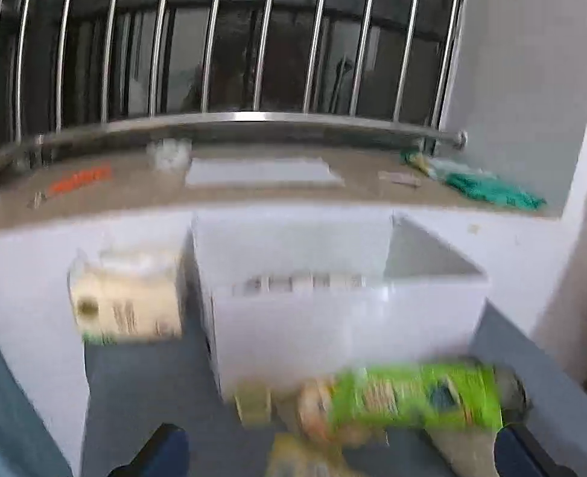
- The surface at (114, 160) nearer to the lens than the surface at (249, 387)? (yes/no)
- no
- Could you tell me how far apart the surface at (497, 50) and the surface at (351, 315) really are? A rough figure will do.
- approx. 0.95 m
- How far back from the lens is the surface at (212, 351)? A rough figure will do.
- approx. 0.33 m
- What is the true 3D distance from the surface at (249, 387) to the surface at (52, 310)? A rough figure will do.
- approx. 0.38 m
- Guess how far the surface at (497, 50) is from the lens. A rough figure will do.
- approx. 0.84 m
